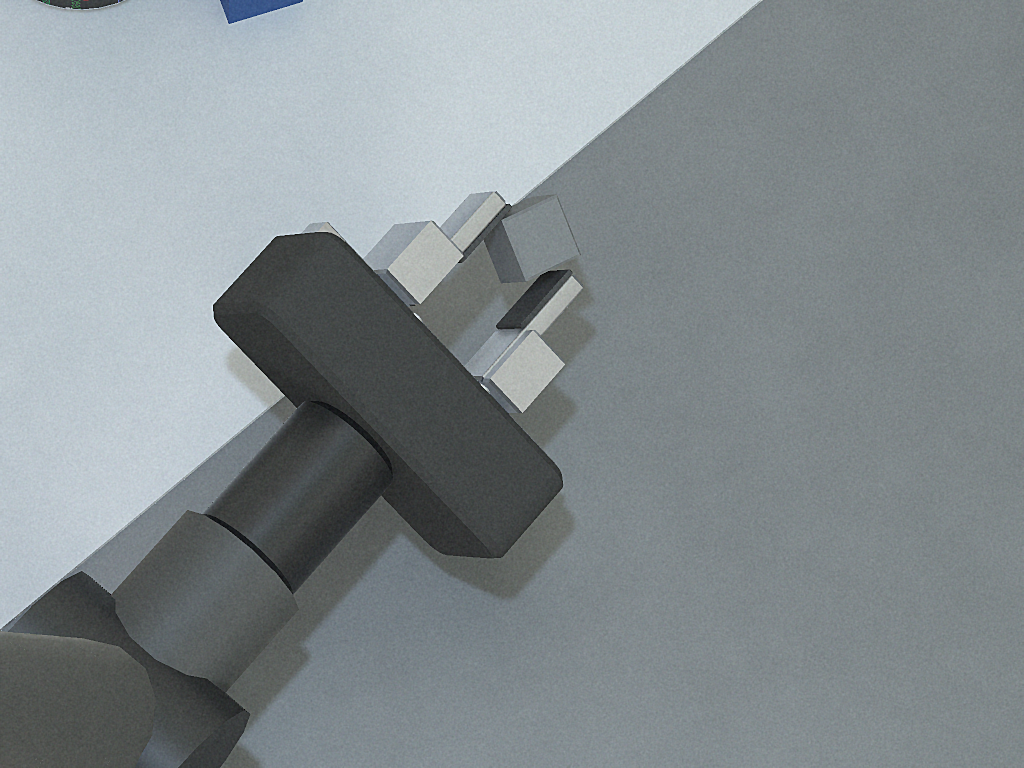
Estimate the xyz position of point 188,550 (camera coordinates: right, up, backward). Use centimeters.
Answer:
(-10.6, -5.5, -144.5)

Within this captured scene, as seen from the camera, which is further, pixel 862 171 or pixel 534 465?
pixel 862 171

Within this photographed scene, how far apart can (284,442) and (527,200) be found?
127 mm

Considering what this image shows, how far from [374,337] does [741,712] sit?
0.202 meters

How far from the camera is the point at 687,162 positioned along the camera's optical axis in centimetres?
161.3

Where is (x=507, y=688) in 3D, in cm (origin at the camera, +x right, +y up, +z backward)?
(-0.2, -10.7, -154.2)

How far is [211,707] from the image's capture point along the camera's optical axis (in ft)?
4.674

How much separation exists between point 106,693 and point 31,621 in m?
0.071

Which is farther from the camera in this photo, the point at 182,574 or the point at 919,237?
the point at 919,237

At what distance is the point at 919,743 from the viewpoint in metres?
1.546

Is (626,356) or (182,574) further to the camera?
(626,356)

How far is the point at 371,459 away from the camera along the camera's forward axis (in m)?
1.466

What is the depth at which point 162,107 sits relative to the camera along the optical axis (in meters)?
1.604

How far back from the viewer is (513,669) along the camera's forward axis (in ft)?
5.068

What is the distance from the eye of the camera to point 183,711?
1.419 metres

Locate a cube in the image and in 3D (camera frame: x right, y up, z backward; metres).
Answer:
[531,240], at (0.007, 0.049, -1.500)

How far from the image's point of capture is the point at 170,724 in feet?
4.640

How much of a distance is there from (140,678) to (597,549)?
0.215 m
